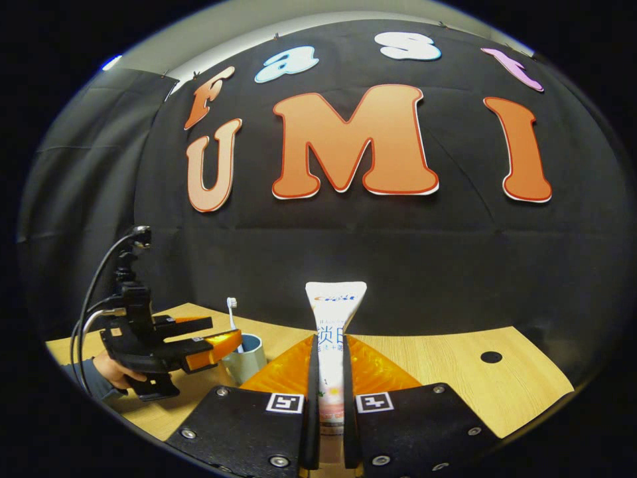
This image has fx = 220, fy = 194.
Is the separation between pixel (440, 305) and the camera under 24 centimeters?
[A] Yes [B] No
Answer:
[B]
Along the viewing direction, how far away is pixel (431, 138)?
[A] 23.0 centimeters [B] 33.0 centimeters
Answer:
[B]
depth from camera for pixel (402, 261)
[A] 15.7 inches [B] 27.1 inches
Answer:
[A]
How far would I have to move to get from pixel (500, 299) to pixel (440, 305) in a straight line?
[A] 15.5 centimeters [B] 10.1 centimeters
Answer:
[A]
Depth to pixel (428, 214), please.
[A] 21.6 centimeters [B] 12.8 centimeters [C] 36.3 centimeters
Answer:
[C]
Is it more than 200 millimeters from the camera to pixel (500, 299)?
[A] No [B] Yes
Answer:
[B]
